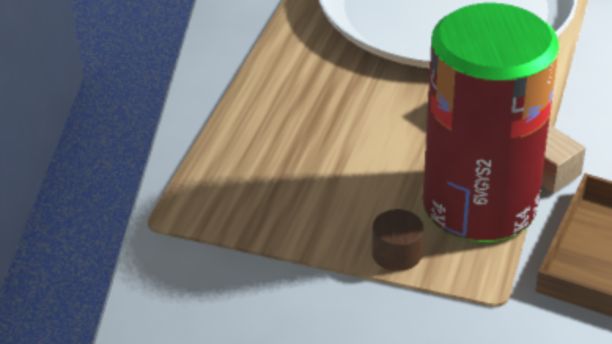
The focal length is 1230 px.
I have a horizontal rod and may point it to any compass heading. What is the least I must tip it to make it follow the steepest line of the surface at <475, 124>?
about 90°
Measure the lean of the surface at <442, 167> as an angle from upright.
about 0°
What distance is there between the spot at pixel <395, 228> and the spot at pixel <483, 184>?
about 5.4 cm
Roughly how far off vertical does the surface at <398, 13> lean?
about 90°
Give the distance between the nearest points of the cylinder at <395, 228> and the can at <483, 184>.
about 1.5 cm
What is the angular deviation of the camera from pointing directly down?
about 48°
